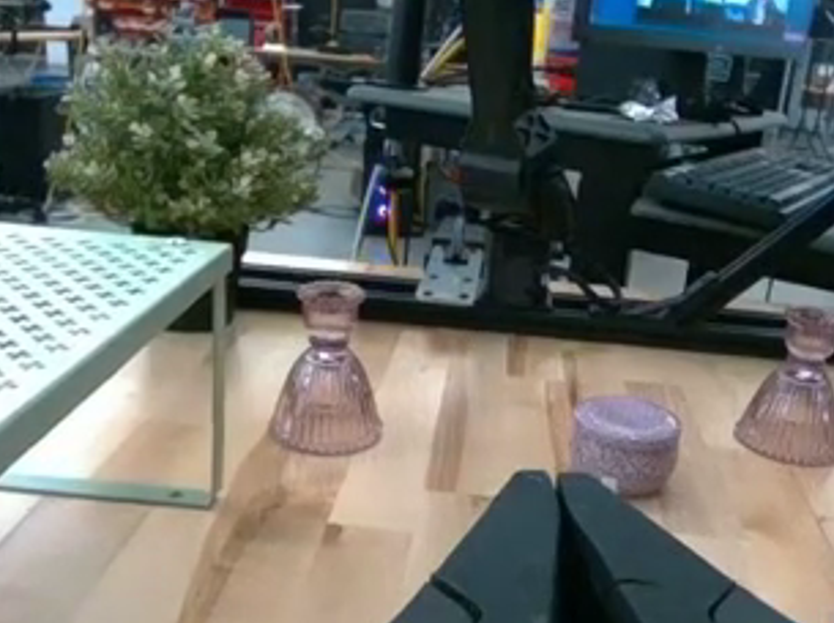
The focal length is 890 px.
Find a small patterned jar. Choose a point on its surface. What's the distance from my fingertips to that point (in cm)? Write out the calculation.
Where the fingertips would meet: pixel (557, 510), depth ≈ 11.0 cm
Small patterned jar: pixel (627, 430), depth ≈ 45.5 cm
Forward = object depth - fingertip depth = 45.5 - 11.0 = 34.5 cm
Right of the fingertips ≈ 6.8 cm
Down from the fingertips ≈ 1.9 cm
Distance = sqrt(forward^2 + right^2 + down^2) = sqrt(34.5^2 + 6.8^2 + 1.9^2) = 35.2 cm
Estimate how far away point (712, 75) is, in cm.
124.4
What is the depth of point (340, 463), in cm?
48.9
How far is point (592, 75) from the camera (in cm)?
112.9
